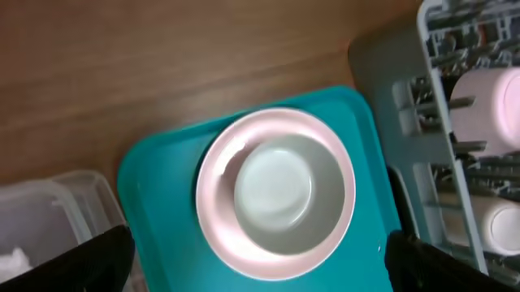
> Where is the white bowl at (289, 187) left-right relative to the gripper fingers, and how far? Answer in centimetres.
right: 3.4 cm
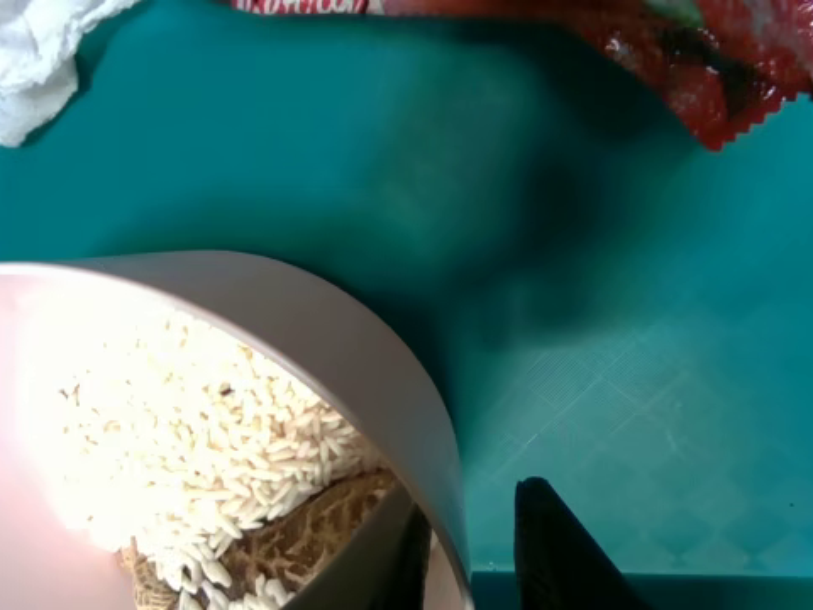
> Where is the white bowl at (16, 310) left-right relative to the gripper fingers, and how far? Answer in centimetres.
left: 9.1 cm
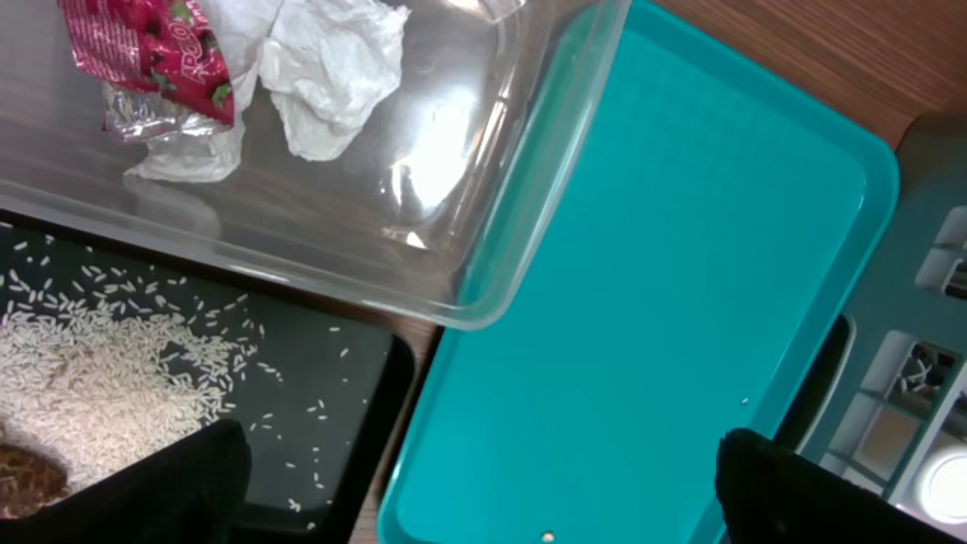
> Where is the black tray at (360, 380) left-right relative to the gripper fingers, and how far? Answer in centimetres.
left: 8.1 cm
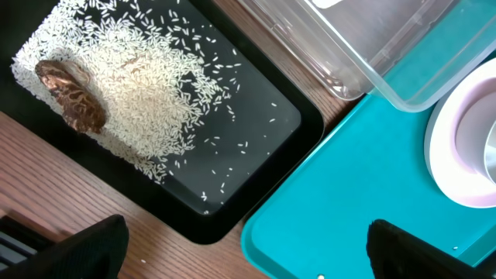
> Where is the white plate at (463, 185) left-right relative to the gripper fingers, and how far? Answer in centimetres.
right: 27.6 cm
